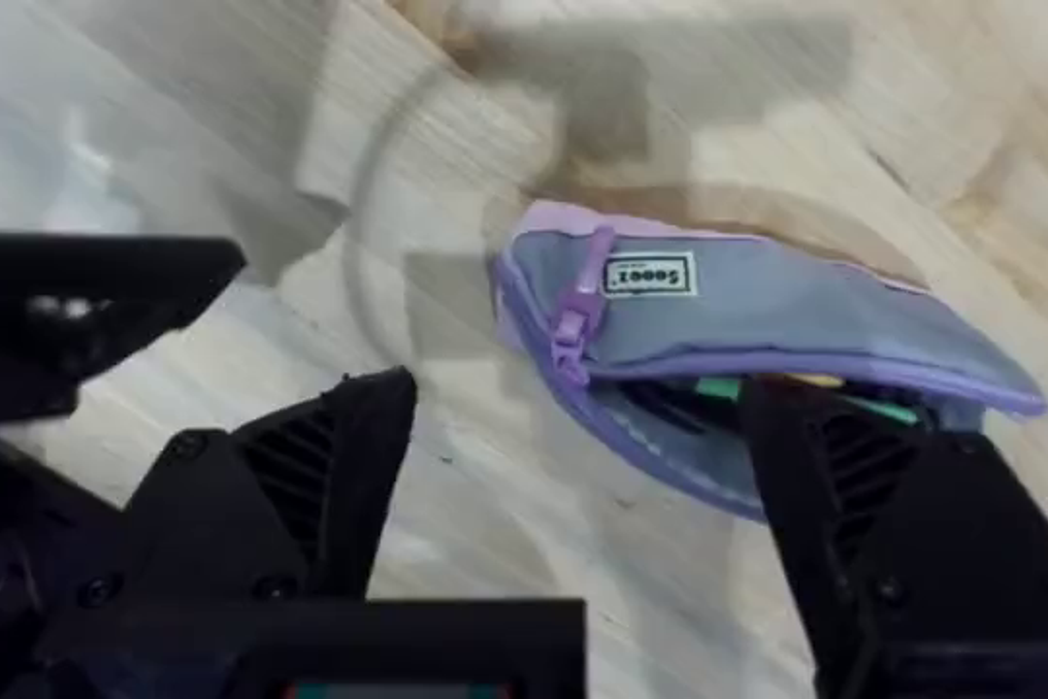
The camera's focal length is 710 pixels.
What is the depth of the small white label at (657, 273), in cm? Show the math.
Real span ≈ 3.5 cm
Opposite edges: (606, 273), (695, 273)
Apparent span = 695 - 606 = 89 px
Distance = focal length * real span / apparent span = 710 * 3.5 / 89 = 27.9 cm
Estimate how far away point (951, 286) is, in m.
0.345
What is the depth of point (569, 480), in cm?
37.4
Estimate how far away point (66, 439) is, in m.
0.359
